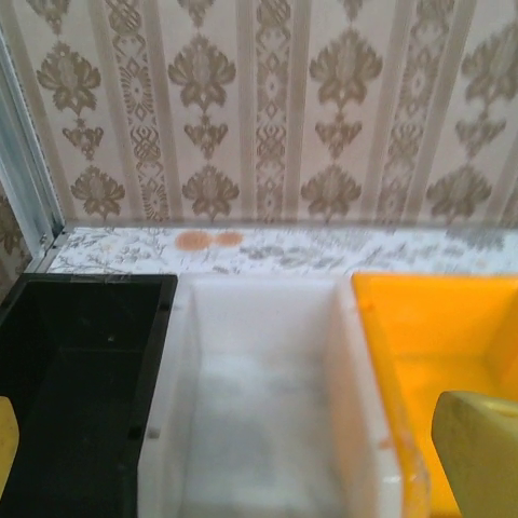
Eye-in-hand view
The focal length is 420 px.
Operator: If the two vertical halves of the frame changed places, would the part of the orange bin seen at (449,345) be found to the left of the centre line?
Robot: Yes.
Operator: Pushing the orange bin seen at (449,345) from its left side in the image, would it travel toward the edge or the middle of the photo?
Robot: The edge.
Operator: Would it be wrong to say the black bin seen at (72,378) is in the left half of the picture?
Robot: No.
